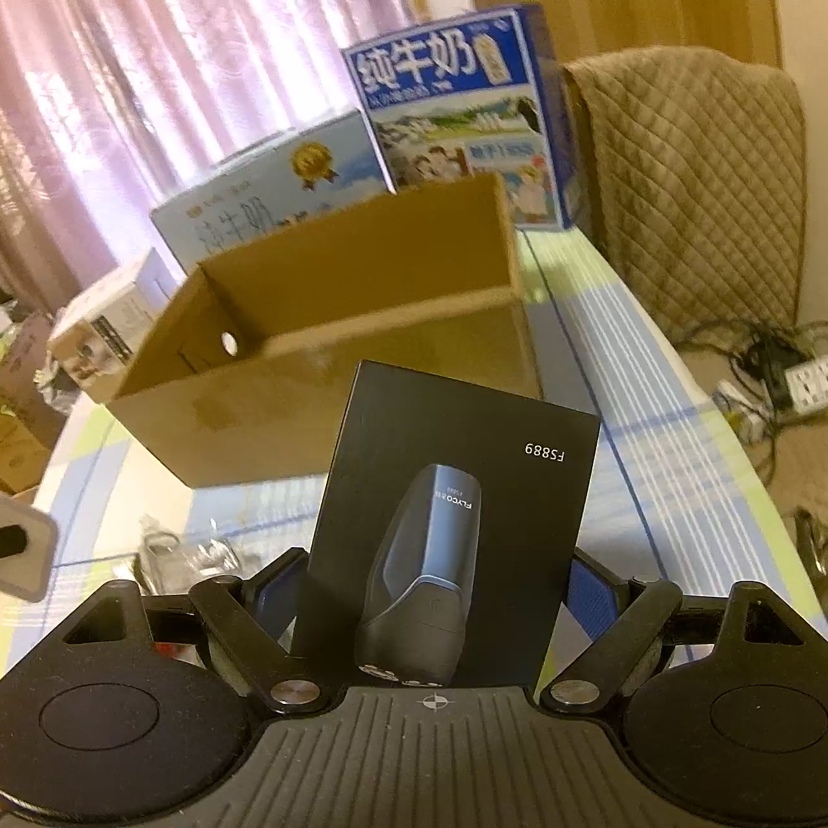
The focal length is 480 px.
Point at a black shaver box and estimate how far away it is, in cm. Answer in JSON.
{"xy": [455, 510], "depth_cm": 11.2}
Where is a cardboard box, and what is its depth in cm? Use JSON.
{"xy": [333, 357], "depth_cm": 27.6}
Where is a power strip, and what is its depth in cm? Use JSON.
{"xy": [818, 383], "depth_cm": 54.8}
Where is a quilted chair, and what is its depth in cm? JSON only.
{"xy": [691, 179], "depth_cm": 53.6}
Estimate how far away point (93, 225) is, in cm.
120.0
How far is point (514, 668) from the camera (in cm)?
11.4
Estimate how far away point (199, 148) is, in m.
1.121
